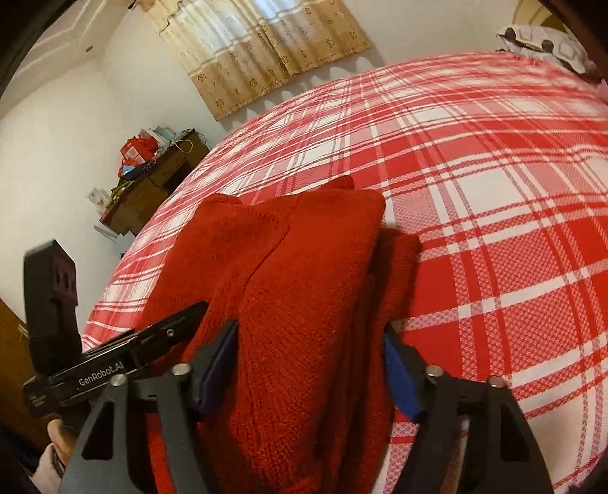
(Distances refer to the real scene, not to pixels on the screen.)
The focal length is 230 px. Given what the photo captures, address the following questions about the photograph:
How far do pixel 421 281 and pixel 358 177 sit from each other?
0.123 metres

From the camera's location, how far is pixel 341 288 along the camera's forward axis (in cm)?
9.9

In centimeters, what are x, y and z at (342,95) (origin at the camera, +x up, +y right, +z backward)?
(43.7, 9.5, -49.6)

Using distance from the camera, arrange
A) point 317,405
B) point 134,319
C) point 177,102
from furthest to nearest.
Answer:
1. point 177,102
2. point 134,319
3. point 317,405

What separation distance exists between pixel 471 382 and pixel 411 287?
61mm

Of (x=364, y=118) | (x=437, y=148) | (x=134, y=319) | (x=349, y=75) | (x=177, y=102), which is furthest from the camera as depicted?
(x=177, y=102)

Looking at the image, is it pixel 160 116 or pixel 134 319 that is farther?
pixel 160 116

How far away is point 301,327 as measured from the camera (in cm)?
9.0

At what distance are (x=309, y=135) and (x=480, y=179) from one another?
29.8cm

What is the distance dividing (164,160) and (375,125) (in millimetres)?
1954

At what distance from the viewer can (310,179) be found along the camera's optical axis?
238 millimetres

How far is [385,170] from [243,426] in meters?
0.206

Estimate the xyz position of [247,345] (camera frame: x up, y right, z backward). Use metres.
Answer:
(-0.035, -0.025, -0.092)

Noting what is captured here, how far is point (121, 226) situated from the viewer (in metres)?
1.475

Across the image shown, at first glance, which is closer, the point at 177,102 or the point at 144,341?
the point at 144,341

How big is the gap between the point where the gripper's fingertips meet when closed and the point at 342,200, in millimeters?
82

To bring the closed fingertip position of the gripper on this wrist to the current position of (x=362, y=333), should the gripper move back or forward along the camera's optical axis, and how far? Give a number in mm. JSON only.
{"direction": "back", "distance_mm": 28}

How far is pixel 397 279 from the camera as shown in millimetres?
116

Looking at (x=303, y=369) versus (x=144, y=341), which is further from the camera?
(x=144, y=341)

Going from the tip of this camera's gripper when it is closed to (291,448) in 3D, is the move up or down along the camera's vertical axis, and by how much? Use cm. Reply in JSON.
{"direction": "down", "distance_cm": 2.8}

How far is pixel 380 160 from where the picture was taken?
200 mm

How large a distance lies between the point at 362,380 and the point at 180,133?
8.223 feet

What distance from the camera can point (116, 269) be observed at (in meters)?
0.495

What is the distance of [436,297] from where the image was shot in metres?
0.103

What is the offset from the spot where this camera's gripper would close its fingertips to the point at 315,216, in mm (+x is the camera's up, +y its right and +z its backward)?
(65, 5, -17)

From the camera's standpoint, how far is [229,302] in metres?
0.126

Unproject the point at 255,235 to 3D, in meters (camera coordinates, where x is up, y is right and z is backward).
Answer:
(0.019, -0.036, -0.164)
